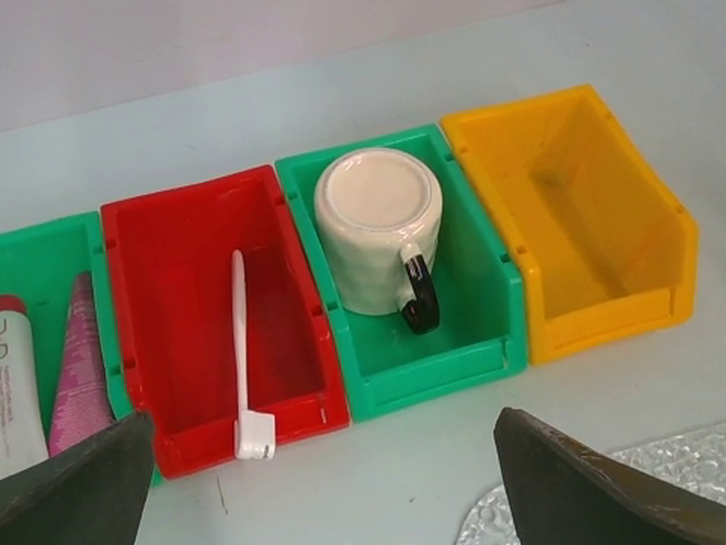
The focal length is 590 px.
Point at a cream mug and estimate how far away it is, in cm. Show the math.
Position in the image: (378, 195)
Edges: (378, 148), (378, 314)
Size in pixels = 314 - 148 = 166 px
True size ≈ 11.6 cm
Depth = focal length · true size / size in pixels = 590 · 11.6 / 166 = 41.2 cm
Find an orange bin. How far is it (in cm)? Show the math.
Position in the image: (602, 240)
Edges: (539, 97), (629, 335)
Size in pixels = √((629 - 539)² + (335 - 97)²) = 254 px
True size ≈ 18.6 cm
Depth = focal length · true size / size in pixels = 590 · 18.6 / 254 = 43.2 cm
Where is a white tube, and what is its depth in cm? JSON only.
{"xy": [8, 432], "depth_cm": 36.1}
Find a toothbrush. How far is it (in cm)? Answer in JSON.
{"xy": [254, 427], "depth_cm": 34.9}
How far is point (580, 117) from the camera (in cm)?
44.1
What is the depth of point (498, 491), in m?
0.38
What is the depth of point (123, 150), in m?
0.53
